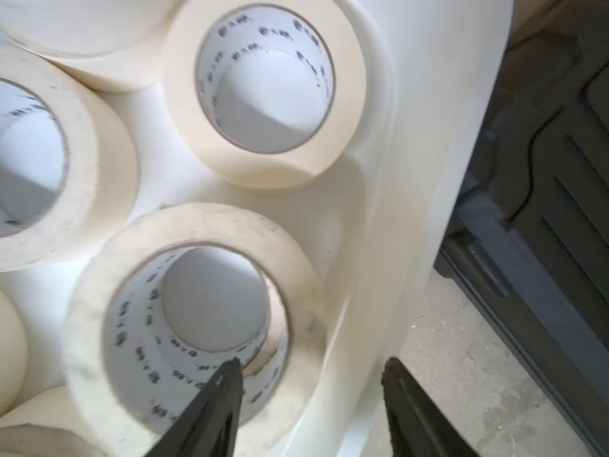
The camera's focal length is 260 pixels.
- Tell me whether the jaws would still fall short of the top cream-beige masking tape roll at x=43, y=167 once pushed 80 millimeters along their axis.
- yes
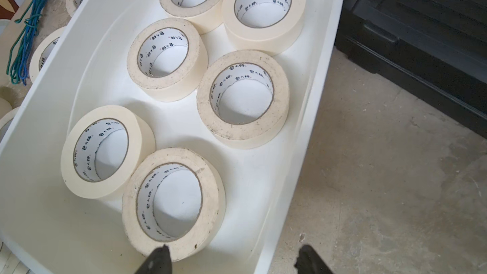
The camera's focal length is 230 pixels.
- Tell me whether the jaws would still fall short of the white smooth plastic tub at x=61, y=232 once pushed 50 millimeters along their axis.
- yes
